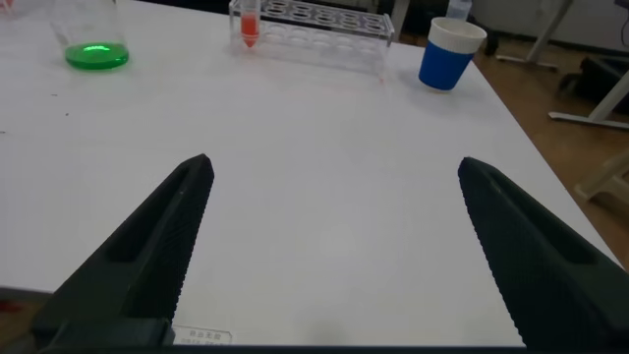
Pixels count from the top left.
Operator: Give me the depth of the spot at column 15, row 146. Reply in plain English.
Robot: Somewhere near 30.1 cm.
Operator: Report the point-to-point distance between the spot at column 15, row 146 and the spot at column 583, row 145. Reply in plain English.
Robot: ~249.9 cm
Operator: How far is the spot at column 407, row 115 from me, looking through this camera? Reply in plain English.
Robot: Somewhere near 43.9 cm.
